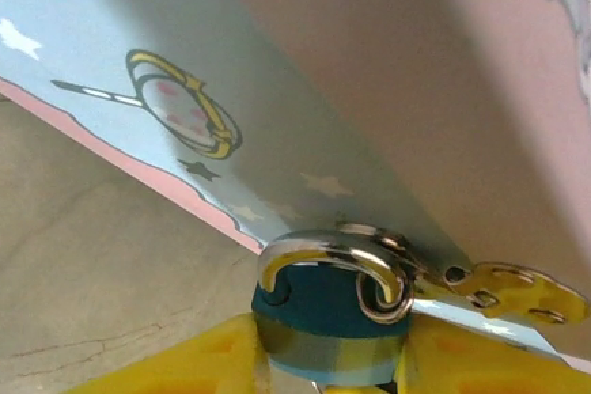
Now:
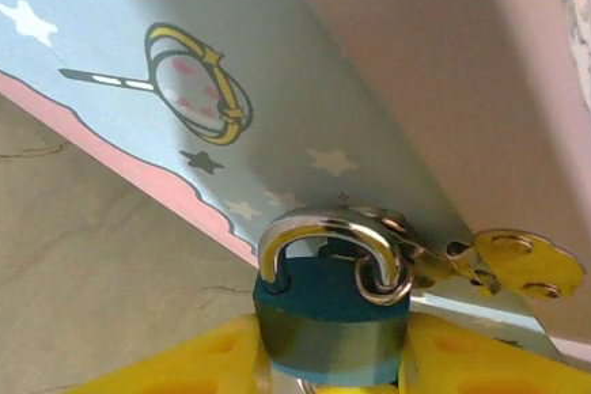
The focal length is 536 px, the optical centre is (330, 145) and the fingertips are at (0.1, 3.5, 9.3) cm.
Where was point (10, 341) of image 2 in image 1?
[44, 293]
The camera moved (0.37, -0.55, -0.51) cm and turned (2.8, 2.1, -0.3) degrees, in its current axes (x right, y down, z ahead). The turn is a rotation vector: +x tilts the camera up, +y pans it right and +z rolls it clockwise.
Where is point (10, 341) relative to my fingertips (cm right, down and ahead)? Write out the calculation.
Match in image 1: (44, 293)
Lens distortion: small, but there's too little parallax to triangulate reliably
Estimated depth ≈ 10.4 cm
Right of the camera = (x - centre x) * depth / focal length = (10 - 330) * 10.4 / 536 = -6.2 cm
Down from the camera = (y - centre y) * depth / focal length = (341 - 145) * 10.4 / 536 = 3.8 cm
Offset = (right, down, depth) - fingertips = (-6.2, 3.8, 10.4) - (0.1, 3.5, 9.3) = (-6.3, 0.3, 1.1) cm
Is that point where the fingertips would close? no
